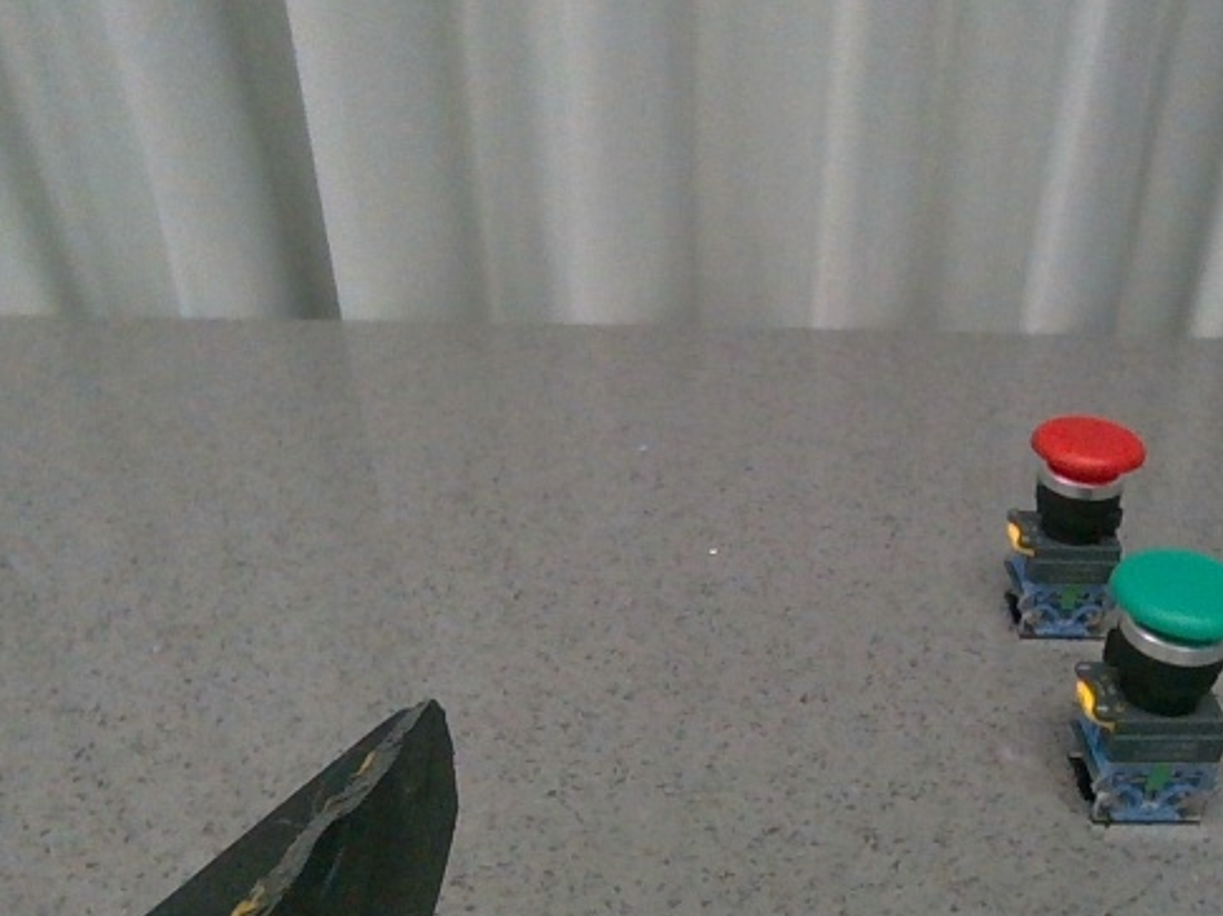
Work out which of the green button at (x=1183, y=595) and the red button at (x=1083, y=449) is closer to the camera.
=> green button
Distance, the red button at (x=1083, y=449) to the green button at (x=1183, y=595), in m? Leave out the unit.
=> 0.087
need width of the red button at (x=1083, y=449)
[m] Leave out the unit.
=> 0.034
